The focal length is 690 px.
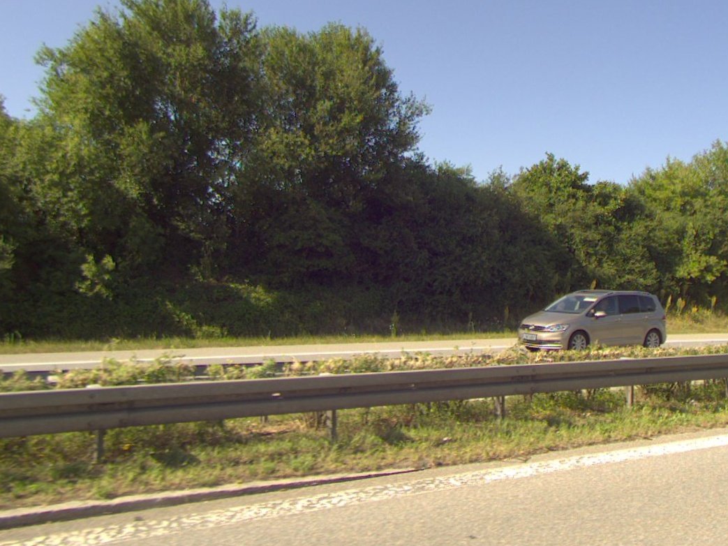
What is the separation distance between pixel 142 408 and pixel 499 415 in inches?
145

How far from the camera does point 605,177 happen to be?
38.9 meters

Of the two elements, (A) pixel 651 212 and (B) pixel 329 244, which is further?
(A) pixel 651 212

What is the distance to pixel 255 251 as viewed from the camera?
2632 centimetres

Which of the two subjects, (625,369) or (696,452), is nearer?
(696,452)

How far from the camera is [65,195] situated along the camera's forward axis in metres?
20.7

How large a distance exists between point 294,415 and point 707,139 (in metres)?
40.1

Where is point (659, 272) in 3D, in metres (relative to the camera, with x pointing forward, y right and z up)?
(33.52, 14.69, 0.00)

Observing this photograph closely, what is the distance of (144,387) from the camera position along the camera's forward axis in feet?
17.2

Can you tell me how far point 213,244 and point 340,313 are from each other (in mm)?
5590

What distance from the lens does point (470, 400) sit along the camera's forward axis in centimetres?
742

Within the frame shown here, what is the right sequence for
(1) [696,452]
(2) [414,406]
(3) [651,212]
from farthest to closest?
1. (3) [651,212]
2. (2) [414,406]
3. (1) [696,452]

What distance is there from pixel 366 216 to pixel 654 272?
16.5m

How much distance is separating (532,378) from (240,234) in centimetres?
1975

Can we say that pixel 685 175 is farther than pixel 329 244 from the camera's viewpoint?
Yes

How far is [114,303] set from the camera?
823 inches

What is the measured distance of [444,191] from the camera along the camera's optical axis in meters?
27.1

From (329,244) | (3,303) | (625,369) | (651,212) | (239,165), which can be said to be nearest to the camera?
(625,369)

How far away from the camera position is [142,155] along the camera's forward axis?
67.3 feet

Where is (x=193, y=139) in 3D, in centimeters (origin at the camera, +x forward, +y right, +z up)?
(2428, -590, 444)

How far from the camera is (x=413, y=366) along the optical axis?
6399 mm

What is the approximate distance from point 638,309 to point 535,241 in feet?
41.3

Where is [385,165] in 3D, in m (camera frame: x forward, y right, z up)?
(27.06, 0.88, 4.07)
